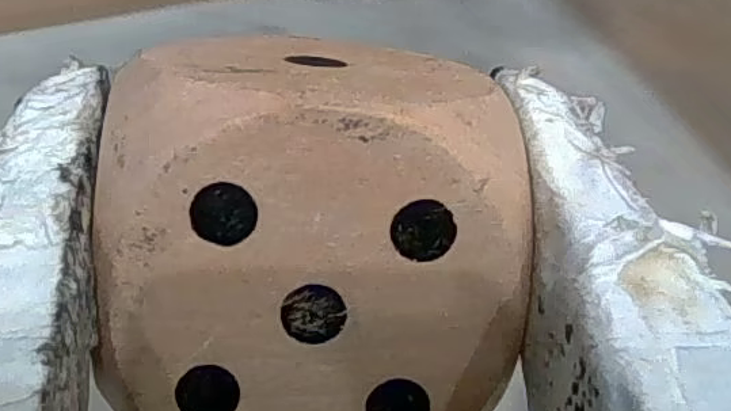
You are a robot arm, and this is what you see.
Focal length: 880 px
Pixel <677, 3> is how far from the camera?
139.6 cm from the camera.
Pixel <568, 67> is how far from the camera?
125.1 cm from the camera.
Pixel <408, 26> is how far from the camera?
130.8 cm from the camera.
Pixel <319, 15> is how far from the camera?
131.5 cm from the camera.
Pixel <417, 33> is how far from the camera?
129.1 cm from the camera.
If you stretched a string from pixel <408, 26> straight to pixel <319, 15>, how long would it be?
Estimated: 13.4 cm.
